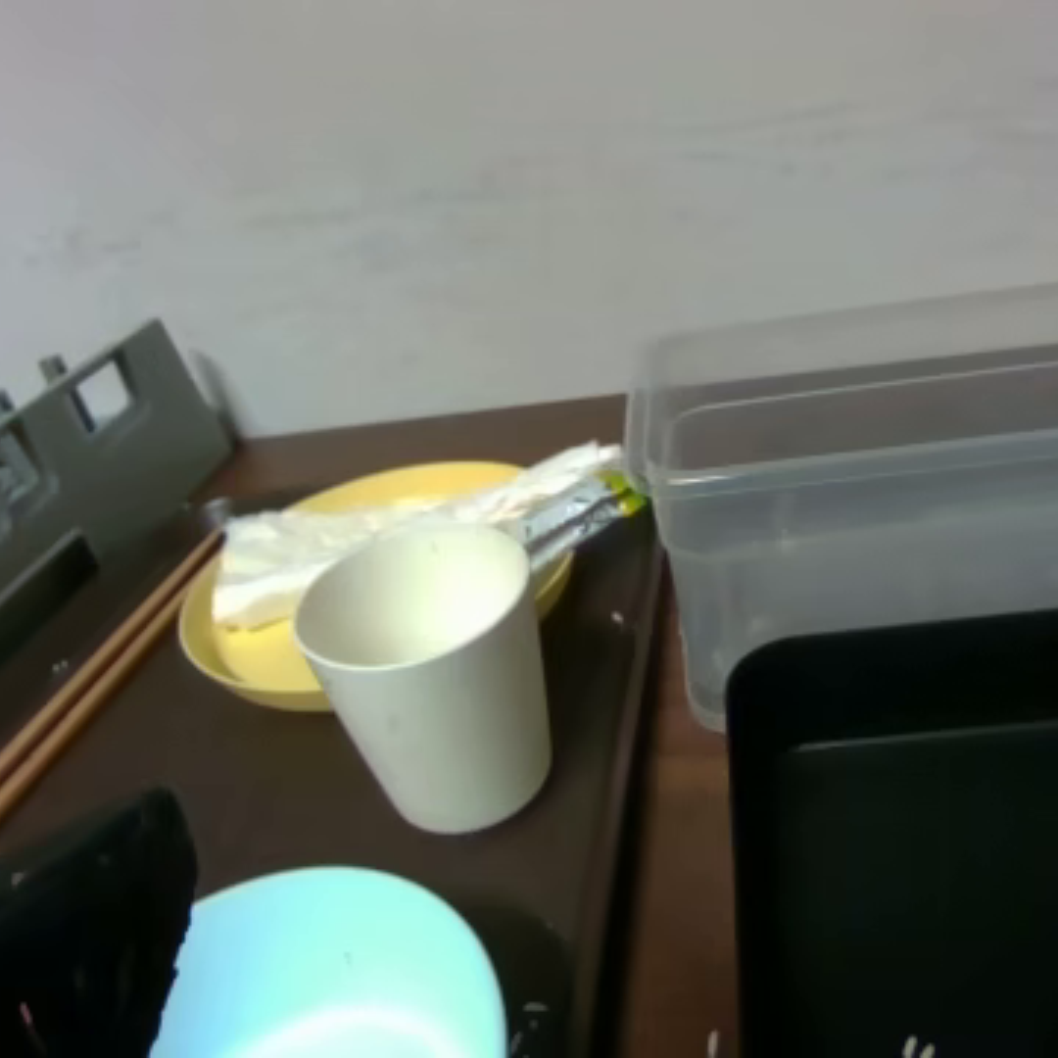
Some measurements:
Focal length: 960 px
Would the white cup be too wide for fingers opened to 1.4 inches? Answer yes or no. Yes.
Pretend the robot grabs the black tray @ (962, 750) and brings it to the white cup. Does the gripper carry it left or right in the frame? Left.
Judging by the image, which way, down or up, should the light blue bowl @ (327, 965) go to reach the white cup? Up.
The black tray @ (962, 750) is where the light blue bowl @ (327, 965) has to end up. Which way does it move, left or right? Right.
